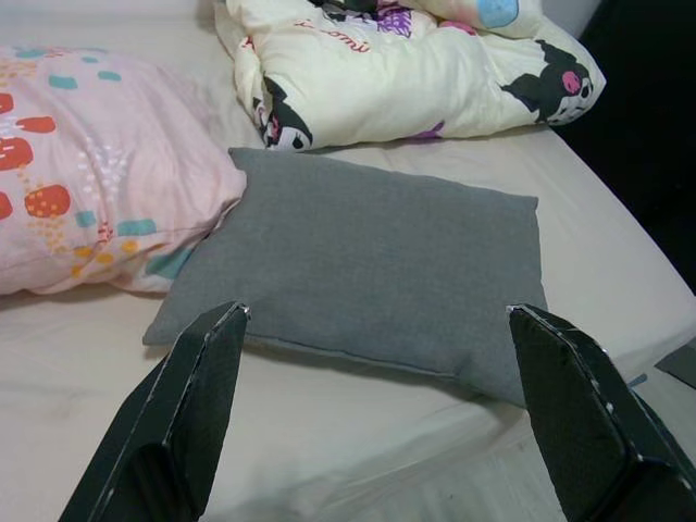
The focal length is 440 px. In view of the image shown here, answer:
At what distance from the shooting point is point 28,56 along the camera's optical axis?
0.47 meters

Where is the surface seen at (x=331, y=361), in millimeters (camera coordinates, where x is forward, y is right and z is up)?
(475, -16, -106)

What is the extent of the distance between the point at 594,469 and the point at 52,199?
1.488ft

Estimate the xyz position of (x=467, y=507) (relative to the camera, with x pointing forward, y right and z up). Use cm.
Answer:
(83.5, 23.0, -46.3)

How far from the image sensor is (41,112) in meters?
0.42

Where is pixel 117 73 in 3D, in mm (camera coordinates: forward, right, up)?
(493, -253, 211)

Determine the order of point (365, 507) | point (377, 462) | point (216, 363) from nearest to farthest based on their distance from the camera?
point (216, 363) < point (377, 462) < point (365, 507)

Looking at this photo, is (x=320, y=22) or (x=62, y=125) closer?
(x=62, y=125)

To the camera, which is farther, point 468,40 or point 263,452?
point 468,40

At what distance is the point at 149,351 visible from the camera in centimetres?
44.7

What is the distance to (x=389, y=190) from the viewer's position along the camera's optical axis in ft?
1.59

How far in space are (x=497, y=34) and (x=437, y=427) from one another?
73.9 cm

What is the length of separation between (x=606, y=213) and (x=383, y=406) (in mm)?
582

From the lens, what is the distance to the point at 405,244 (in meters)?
0.45

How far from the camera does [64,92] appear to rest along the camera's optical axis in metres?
0.44

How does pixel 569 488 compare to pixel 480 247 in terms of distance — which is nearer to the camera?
pixel 569 488

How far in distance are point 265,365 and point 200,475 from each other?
390 mm

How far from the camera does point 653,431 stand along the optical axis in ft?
0.22

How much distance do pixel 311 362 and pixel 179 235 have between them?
0.610 ft

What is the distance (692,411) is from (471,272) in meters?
1.00

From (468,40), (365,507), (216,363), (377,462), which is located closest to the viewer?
(216,363)

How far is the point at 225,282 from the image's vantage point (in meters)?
0.41

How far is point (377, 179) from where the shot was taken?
19.65 inches
